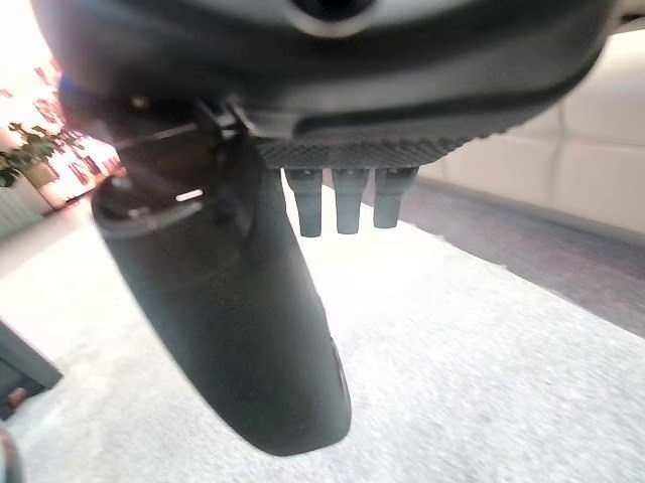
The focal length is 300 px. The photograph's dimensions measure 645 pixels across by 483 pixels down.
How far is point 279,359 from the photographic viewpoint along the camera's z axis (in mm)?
72

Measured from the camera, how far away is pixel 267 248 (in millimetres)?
65

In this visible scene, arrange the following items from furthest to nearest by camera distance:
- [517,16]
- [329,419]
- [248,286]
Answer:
[329,419] > [248,286] > [517,16]

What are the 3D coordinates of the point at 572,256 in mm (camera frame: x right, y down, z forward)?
(464, 4, 563)

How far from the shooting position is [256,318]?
0.218 feet

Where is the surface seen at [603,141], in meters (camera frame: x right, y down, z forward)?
(0.373, -0.150, 0.401)

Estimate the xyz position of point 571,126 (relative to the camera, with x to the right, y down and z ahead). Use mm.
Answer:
(355, -182, 431)

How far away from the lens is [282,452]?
8.3 cm

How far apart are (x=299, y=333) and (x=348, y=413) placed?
0.043 m

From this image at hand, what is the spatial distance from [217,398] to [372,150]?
0.068 metres

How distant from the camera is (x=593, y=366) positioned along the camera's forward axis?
0.402 meters

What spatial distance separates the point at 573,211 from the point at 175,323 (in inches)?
23.87

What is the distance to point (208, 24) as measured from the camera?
0.133 feet

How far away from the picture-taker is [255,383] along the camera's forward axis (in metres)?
0.072

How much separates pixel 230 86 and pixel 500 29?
0.126 feet

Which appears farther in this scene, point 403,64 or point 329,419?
point 329,419

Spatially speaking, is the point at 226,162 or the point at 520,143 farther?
the point at 520,143

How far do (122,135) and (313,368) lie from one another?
65mm

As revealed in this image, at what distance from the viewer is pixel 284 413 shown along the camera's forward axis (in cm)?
7.7

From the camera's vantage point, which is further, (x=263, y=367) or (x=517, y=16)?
(x=263, y=367)

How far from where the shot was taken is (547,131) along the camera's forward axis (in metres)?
0.466

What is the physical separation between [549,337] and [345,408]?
0.499 metres

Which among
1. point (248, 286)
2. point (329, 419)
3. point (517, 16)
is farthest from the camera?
point (329, 419)
